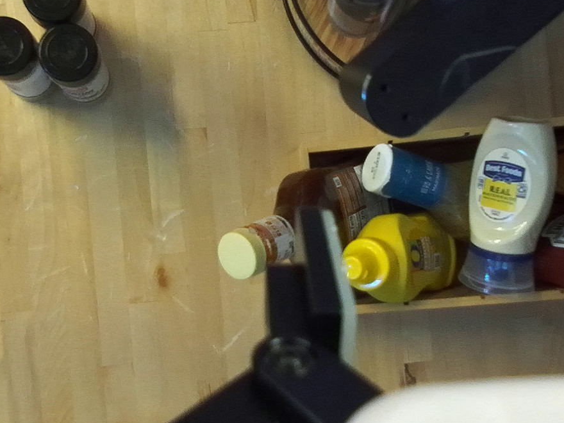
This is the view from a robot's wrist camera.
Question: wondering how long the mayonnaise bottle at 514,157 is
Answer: 13.8 cm

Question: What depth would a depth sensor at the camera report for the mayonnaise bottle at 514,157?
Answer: 50.9 cm

